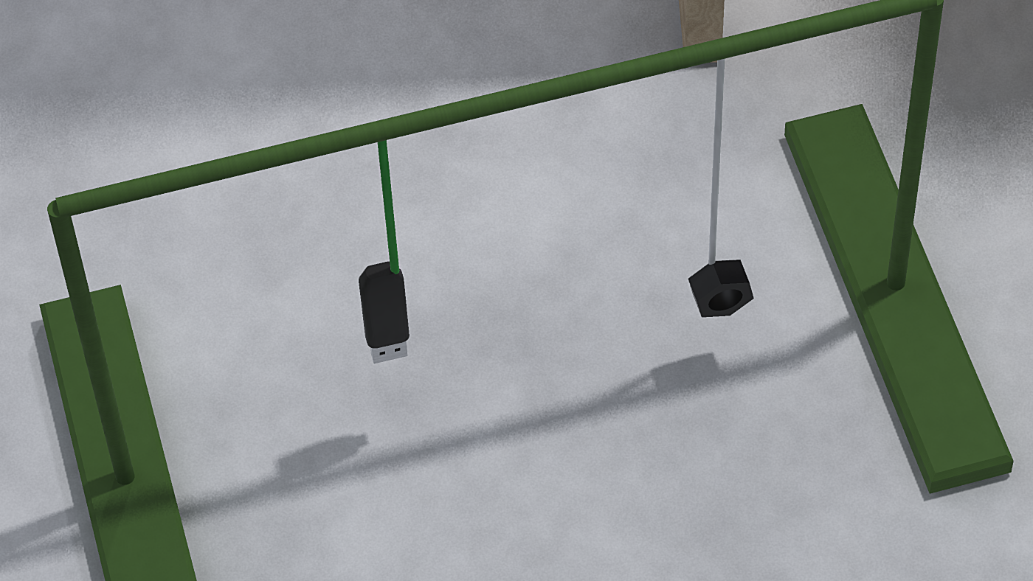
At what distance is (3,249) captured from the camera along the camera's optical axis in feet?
3.925

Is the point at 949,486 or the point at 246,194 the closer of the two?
the point at 949,486

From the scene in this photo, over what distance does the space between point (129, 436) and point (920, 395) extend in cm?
27.6

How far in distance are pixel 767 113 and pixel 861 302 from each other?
97 millimetres

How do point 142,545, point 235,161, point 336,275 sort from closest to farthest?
point 235,161
point 142,545
point 336,275

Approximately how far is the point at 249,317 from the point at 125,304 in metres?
0.044

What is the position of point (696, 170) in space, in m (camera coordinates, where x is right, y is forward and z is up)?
(0.067, 1.208, 0.044)

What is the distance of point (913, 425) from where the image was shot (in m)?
1.133

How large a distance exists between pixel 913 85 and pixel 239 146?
0.921 feet

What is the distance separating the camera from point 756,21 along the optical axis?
1.246 metres

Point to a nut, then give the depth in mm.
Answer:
(721, 288), 1116 mm

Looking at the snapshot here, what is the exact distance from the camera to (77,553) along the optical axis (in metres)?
1.126

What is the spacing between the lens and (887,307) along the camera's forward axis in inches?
45.62

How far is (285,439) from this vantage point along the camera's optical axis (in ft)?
3.769

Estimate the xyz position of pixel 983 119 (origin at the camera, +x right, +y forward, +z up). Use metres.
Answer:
(0.174, 1.218, 0.064)

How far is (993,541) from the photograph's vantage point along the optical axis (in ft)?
3.673

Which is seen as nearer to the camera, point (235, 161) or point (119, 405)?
point (235, 161)

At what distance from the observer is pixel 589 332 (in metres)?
1.170
